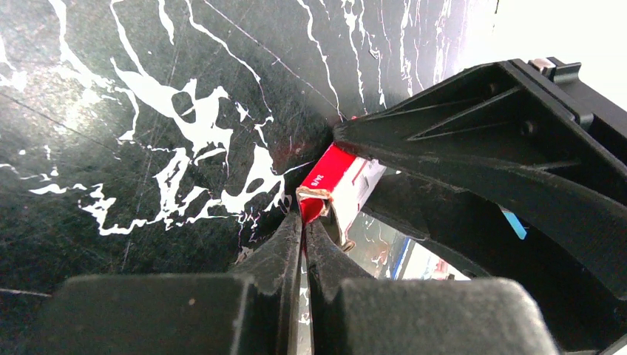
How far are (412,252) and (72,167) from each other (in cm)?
44.5

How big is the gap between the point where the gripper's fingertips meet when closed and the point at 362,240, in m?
0.115

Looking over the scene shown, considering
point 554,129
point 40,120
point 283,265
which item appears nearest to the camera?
point 40,120

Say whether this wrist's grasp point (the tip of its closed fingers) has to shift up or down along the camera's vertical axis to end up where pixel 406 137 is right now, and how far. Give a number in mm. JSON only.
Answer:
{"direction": "up", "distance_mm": 36}

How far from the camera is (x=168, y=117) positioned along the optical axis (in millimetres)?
85

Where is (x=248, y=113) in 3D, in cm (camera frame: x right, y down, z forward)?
(-2.0, -2.3, 10.9)

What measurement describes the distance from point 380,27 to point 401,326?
186 mm

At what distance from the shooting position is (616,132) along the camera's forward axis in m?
0.104

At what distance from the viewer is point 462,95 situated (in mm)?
147

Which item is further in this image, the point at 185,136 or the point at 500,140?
the point at 500,140

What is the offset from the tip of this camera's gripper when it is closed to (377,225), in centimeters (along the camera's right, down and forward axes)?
(6.3, 2.1, 12.7)

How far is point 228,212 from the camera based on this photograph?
4.46 inches

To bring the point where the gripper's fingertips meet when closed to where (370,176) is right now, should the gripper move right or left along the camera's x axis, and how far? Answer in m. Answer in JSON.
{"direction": "right", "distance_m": 0.034}

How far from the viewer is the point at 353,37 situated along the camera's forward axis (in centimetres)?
15.8

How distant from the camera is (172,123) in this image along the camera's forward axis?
86 millimetres

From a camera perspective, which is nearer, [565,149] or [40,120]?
[40,120]

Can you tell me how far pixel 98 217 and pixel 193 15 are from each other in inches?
2.21

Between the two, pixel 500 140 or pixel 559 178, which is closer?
pixel 559 178

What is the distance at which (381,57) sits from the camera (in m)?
0.195

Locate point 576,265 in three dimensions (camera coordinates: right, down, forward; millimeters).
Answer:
(99, 31, 116)

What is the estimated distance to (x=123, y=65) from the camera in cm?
7.2

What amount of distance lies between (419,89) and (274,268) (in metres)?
0.251

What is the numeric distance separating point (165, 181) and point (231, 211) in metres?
0.030

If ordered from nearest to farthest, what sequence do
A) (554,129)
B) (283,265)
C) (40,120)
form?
(40,120) < (283,265) < (554,129)

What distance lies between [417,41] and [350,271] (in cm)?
22.2

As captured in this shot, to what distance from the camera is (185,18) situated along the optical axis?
3.21 inches

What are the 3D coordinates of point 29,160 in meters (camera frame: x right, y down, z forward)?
(-0.054, -0.004, 0.062)
